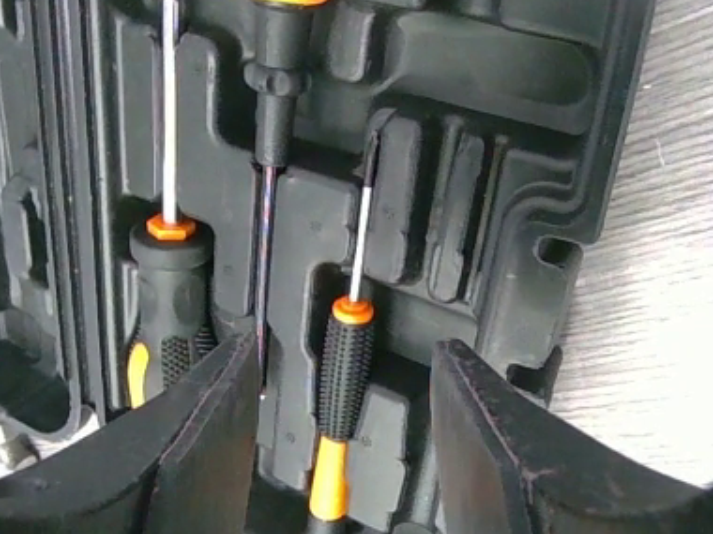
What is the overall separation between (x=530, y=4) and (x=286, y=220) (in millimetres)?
83

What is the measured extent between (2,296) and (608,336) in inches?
9.12

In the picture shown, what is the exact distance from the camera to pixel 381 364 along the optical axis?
0.678 ft

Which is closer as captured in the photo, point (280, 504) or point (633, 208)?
point (633, 208)

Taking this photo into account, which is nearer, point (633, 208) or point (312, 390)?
point (633, 208)

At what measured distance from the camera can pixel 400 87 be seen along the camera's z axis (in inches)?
7.19

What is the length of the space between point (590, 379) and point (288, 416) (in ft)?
0.289

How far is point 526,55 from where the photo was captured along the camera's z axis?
165 millimetres

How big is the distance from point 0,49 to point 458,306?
18.0cm

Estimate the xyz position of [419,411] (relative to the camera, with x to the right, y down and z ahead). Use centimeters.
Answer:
(1.7, 3.9, 20.1)

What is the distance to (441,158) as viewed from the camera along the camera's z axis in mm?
174

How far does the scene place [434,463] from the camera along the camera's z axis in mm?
207

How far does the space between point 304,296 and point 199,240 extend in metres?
0.039

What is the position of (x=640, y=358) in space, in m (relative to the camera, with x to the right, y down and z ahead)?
(0.073, 0.024, 0.190)

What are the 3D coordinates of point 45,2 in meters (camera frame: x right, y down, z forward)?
(-0.083, -0.071, 0.196)

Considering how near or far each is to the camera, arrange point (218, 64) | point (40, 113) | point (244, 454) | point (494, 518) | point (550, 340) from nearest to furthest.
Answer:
point (494, 518) → point (244, 454) → point (550, 340) → point (218, 64) → point (40, 113)

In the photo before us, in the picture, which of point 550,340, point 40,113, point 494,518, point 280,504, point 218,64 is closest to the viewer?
point 494,518

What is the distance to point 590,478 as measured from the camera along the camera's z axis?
7.7cm

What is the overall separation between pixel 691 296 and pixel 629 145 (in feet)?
0.132

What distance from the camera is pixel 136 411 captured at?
0.103 metres

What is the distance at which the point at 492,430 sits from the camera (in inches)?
3.74

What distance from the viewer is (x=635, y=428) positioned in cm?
19.8
